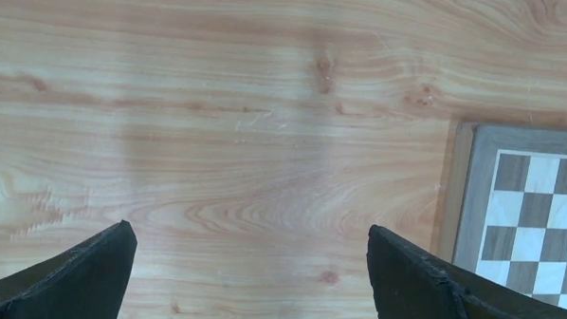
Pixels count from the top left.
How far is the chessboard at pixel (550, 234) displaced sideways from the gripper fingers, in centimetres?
right 26.4

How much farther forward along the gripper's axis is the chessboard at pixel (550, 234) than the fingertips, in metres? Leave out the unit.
0.112

